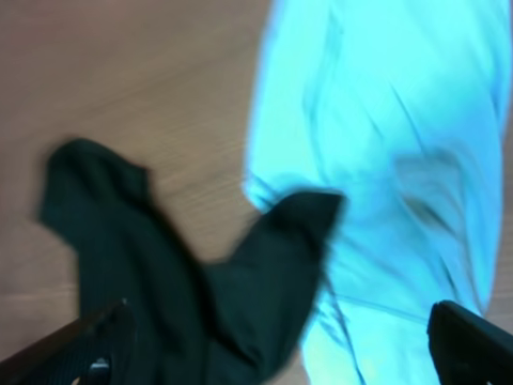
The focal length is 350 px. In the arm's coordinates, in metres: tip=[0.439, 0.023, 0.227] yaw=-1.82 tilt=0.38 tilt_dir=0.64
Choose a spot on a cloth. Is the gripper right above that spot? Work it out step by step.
Cloth: pixel (385, 79)
Spot straight below the gripper: (359, 183)
Gap right in the picture ≈ 0.018 m
Gap up in the picture ≈ 0.090 m
Picture right, in the arm's axes = (cos(yaw), sin(yaw)) = (cos(-1.82), sin(-1.82)) = (-0.247, -0.969)
Picture up, in the arm's axes = (-sin(yaw), cos(yaw)) = (0.969, -0.247)
Move = gap right * picture right + gap up * picture up = 0.018 * (-0.247, -0.969) + 0.090 * (0.969, -0.247) = (0.083, -0.040) m
Goal = tip + move = (0.439, 0.023) + (0.083, -0.040) = (0.522, -0.017) m
Length of the move = sqrt(0.083^2 + (-0.040)^2) = 0.092 m
Lined up (within 0.02 m)? 0.092 >= 0.02, so no
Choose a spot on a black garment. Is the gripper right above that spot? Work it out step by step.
Black garment: pixel (221, 313)
Spot straight below the gripper: (359, 183)
Gap right in the picture ≈ -0.134 m
Gap up in the picture ≈ -0.143 m
Picture right, in the arm's axes = (cos(yaw), sin(yaw)) = (cos(-1.82), sin(-1.82)) = (-0.247, -0.969)
Picture up, in the arm's axes = (-sin(yaw), cos(yaw)) = (0.969, -0.247)
Move = gap right * picture right + gap up * picture up = -0.134 * (-0.247, -0.969) + (-0.143) * (0.969, -0.247) = (-0.105, 0.165) m
Goal = tip + move = (0.439, 0.023) + (-0.105, 0.165) = (0.334, 0.188) m
Length of the move = sqrt((-0.105)^2 + 0.165^2) = 0.196 m
Lined up (within 0.02 m)? 0.196 >= 0.02, so no
